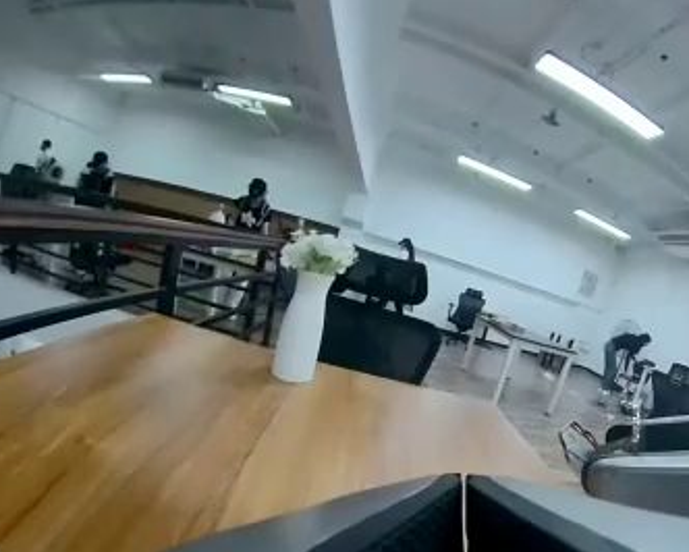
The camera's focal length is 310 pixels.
Q: Which sits further from the lens, point (206, 445) or point (592, 187)?
A: point (592, 187)
Q: Which sits further from the lens, point (181, 376) or point (366, 77)?
A: point (366, 77)
Q: Which sits further from the lens, point (382, 152) or point (488, 357)?
A: point (382, 152)
Q: In the actual world, point (206, 445) is how far from point (181, 376) in m? Leave out the unit.
A: 0.22
Q: Depth to point (660, 335), please. Give it in m. Leave out the unit.
A: 3.58
Q: Estimate the distance that separates point (592, 187) and point (660, 335). Give it in m. Leave out the unit.
A: 3.03
Q: Determine the distance from point (382, 152) to point (488, 357). Give it in m. Leave out the unit.
A: 4.11
